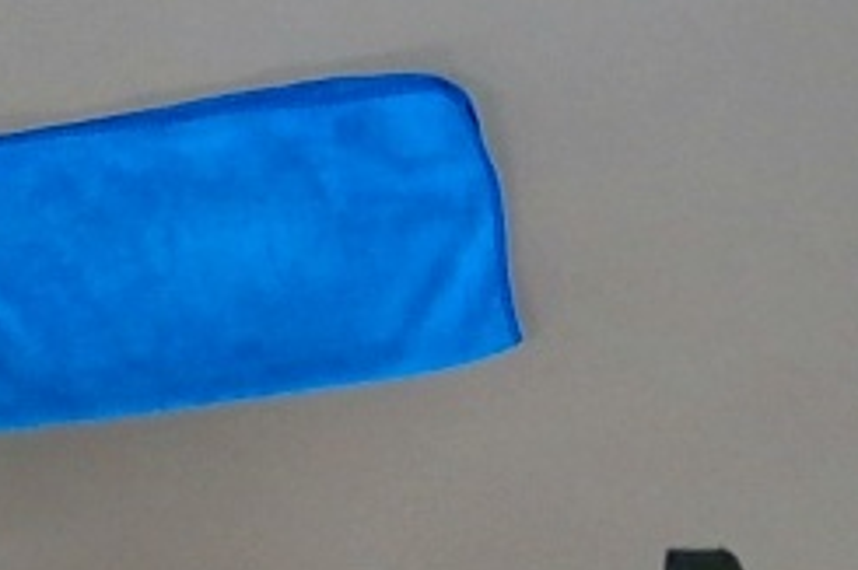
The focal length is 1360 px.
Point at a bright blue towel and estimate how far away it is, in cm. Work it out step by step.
Position in the image: (197, 250)
Edges: (166, 105), (193, 408)
Span in pixels = sqrt((193 - 166)^2 + (408 - 105)^2) = 304 px
Actual span: about 15.2 cm
Depth = focal length * actual span / span in pixels = 1360 * 15.2 / 304 = 68.0 cm
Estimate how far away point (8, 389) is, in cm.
67.0
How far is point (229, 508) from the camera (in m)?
0.682
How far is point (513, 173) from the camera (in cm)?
66.2
